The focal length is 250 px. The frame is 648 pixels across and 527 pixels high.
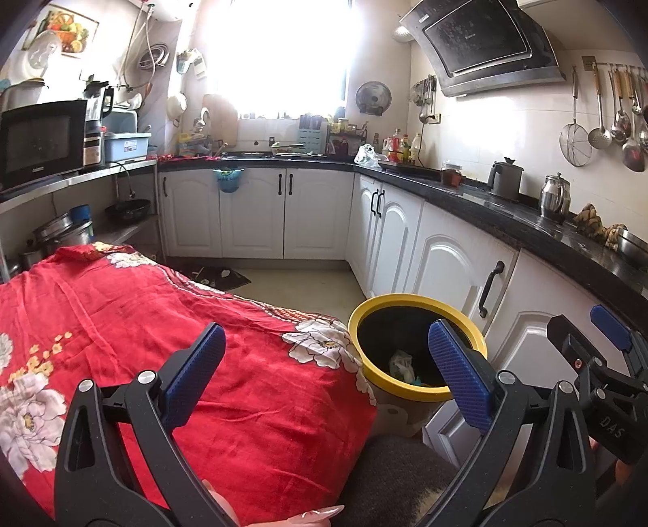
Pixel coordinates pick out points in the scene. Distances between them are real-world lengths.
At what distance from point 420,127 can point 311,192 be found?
1044 mm

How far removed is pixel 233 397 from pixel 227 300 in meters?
0.192

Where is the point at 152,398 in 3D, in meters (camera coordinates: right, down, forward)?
(-0.054, 0.044, 0.055)

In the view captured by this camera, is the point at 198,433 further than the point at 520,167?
No

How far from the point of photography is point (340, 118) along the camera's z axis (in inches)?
68.80

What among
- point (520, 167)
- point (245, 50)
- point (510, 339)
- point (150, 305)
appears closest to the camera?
point (150, 305)

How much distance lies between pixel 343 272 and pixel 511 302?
1.355 metres

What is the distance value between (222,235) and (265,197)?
1.242ft

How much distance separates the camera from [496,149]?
36.38 inches

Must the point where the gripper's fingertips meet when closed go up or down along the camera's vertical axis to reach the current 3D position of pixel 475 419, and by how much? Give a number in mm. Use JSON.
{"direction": "down", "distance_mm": 19}

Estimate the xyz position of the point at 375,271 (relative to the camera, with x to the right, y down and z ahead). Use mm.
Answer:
(241, 61, 1148)

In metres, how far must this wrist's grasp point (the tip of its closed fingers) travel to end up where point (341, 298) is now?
1.317

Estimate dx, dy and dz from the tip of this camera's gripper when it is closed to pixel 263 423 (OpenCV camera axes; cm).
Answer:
(-5.5, 11.8, 5.9)

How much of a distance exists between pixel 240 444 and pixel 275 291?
4.298 ft

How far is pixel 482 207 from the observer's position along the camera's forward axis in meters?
0.415

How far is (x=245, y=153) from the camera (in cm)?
171.7

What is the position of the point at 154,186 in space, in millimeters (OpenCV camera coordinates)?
(-1074, -454, 1272)

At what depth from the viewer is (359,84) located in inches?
66.34

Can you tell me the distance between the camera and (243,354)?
0.272 meters

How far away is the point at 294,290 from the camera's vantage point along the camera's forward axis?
1.480 m

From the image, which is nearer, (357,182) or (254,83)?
(357,182)

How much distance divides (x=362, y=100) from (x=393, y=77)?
0.382 metres

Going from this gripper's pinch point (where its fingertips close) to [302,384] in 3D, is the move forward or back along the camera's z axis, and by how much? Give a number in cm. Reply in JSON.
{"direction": "forward", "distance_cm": 11.2}

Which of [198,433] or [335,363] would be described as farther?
[335,363]

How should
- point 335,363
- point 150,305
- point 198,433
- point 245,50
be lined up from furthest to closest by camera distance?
1. point 245,50
2. point 150,305
3. point 335,363
4. point 198,433

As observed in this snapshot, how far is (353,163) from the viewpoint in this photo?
1.606 meters

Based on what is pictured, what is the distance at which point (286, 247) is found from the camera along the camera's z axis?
1.610 metres
